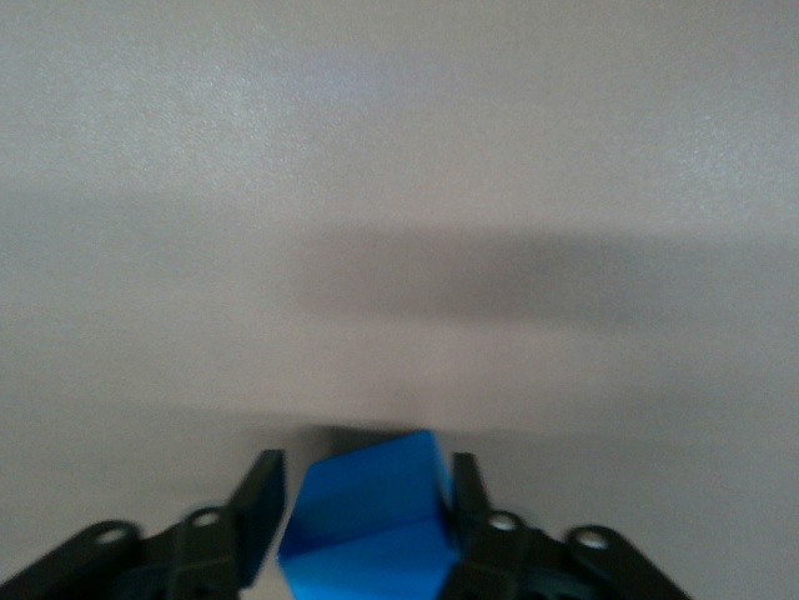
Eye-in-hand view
The blue block @ x=365, y=526 sits 30 millimeters from the gripper's fingertips.
